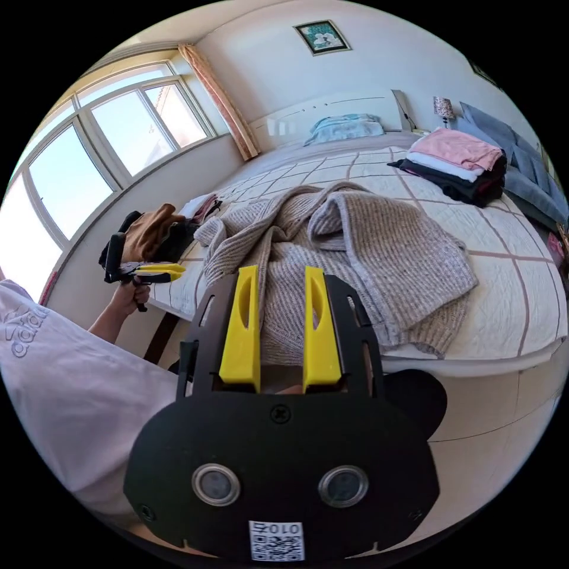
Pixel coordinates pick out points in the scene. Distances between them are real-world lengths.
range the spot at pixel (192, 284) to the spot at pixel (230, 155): 192.1 cm.
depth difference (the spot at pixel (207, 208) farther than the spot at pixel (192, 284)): 24.3 cm.
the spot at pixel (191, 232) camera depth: 61.1 cm.
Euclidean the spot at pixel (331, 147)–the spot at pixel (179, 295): 132.6 cm.
